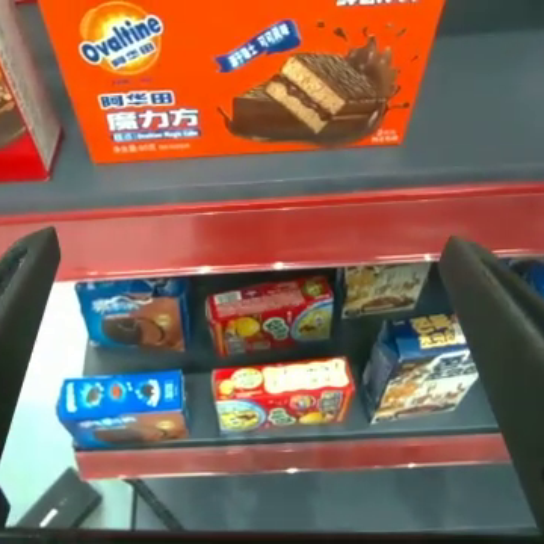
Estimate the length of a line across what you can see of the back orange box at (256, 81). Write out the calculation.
Actual span ≈ 16.6 cm
Edges: (65, 81), (419, 81)
Apparent span = 419 - 65 = 354 px
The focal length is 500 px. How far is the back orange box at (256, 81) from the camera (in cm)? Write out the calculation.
Depth = focal length · actual span / apparent span = 500 · 16.6 / 354 = 23.4 cm
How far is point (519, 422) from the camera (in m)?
0.09
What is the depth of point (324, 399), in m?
0.52
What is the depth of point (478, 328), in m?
0.10
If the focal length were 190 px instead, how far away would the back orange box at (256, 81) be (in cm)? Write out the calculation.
Depth = focal length · actual span / apparent span = 190 · 16.6 / 354 = 8.9 cm
